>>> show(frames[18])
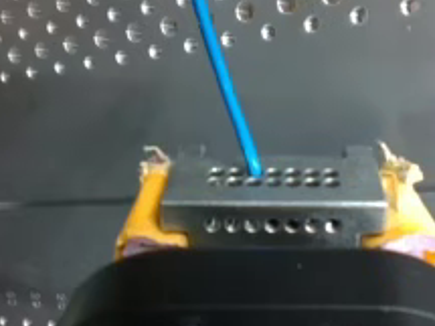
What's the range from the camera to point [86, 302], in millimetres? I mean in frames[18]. The camera is 84 mm from point [86, 302].
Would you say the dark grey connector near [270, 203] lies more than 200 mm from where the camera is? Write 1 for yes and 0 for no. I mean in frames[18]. 0
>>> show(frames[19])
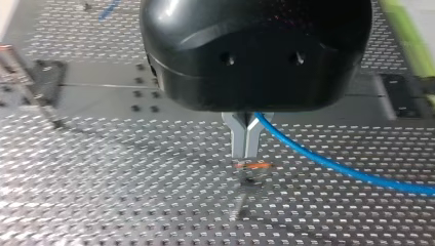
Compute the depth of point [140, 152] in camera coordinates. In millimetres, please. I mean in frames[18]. It's 305 mm away.
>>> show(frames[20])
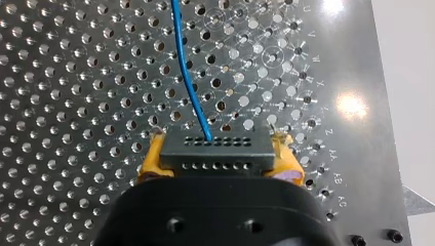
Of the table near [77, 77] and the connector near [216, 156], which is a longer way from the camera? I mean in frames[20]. The table is further away.
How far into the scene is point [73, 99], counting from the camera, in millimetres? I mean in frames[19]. 517 mm.
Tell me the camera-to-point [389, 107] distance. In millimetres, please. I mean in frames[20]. About 262 mm from the camera.
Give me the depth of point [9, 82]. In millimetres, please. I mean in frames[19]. The depth is 522 mm.
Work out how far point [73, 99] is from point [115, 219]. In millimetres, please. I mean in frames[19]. approx 219 mm
